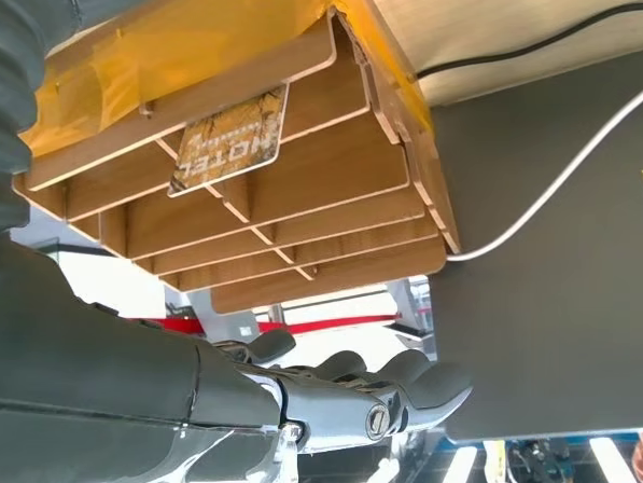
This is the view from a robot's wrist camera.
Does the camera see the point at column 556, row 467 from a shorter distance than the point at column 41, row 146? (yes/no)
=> No.
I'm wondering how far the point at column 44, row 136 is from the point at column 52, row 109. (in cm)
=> Roughly 1.8 cm.
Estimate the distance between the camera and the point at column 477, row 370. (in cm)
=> Roughly 27.5 cm.
